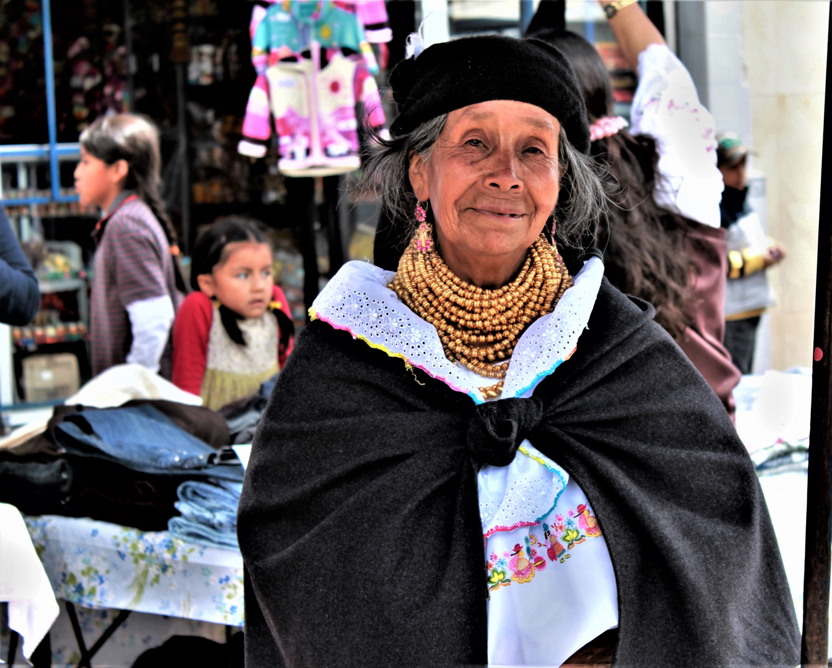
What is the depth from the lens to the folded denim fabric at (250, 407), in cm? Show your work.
Opposite edges: (218, 411), (279, 374)
Actual span parallel to the image plane ≈ 26.3 cm
Span in the image = √((279 − 218)² + (411 − 374)²) = 71 px
Focal length ≈ 860 px
Distance = focal length × actual span ÷ span in the image = 860 × 26.3 ÷ 71 = 318.6 cm
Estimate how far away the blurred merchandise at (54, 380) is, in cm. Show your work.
Opposite edges: (22, 377), (80, 377)
Actual span parallel to the image plane ≈ 33.5 cm
Span in the image = 80 − 22 = 58 px
Distance = focal length × actual span ÷ span in the image = 860 × 33.5 ÷ 58 = 496.7 cm
